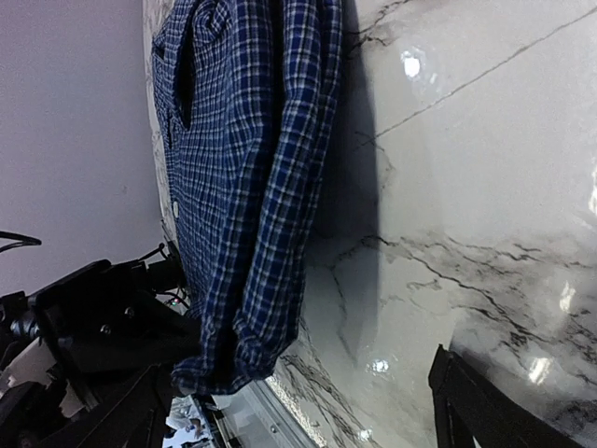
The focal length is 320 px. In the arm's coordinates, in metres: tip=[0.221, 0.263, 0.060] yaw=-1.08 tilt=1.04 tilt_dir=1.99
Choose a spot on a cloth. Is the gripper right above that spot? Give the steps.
Cloth: at (247, 69)
Going straight down, the gripper lands at: (402, 327)
Offset right in the picture: about -0.050 m
Offset up in the picture: about 0.094 m
Picture right, in the arm's axes = (cos(yaw), sin(yaw)) = (cos(-1.08), sin(-1.08)) = (0.471, -0.882)
Picture up, in the arm's axes = (-sin(yaw), cos(yaw)) = (0.882, 0.471)
Move = offset right * picture right + offset up * picture up = -0.050 * (0.471, -0.882) + 0.094 * (0.882, 0.471) = (0.059, 0.088) m
Target = tip + move = (0.221, 0.263) + (0.059, 0.088) = (0.280, 0.351) m
Length of the move = sqrt(0.059^2 + 0.088^2) = 0.106 m
Lined up (within 0.02 m)? 0.106 >= 0.02, so no
